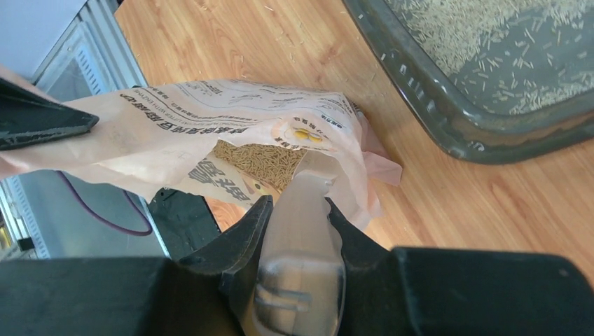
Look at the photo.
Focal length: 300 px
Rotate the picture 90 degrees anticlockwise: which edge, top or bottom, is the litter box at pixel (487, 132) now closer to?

top

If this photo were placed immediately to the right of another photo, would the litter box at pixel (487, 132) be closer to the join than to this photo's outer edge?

no

